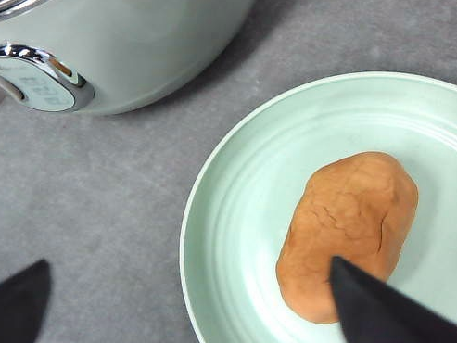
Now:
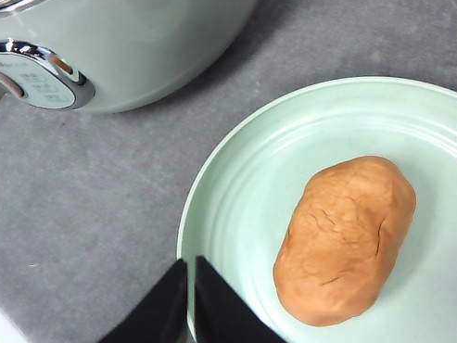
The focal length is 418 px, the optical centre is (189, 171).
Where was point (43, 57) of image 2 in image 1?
[41, 60]
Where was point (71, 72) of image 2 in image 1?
[71, 75]
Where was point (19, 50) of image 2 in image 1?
[17, 54]
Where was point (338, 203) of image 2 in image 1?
[340, 199]
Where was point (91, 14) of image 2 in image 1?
[88, 16]
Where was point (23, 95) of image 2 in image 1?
[23, 99]
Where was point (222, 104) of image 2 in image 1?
[222, 103]
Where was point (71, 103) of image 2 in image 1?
[71, 105]
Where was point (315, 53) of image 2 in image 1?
[314, 49]
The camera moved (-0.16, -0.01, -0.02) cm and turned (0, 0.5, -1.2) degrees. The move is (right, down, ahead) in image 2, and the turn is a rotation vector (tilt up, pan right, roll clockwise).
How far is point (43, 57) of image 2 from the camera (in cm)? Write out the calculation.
Match in image 1: (41, 60)
Lens distortion: small
With the camera's turn undone = (41, 60) rotated by (0, -0.5, 1.2) degrees = (39, 57)
Shift in x = 39 - 43 = -4 px, too small to triangulate
Estimated depth ≈ 24.1 cm
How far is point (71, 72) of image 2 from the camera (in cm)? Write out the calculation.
Match in image 1: (71, 75)
Lens distortion: small
With the camera's turn undone = (71, 75) rotated by (0, -0.5, 1.2) degrees = (69, 72)
Shift in x = 69 - 71 = -2 px, too small to triangulate
Estimated depth ≈ 25.6 cm
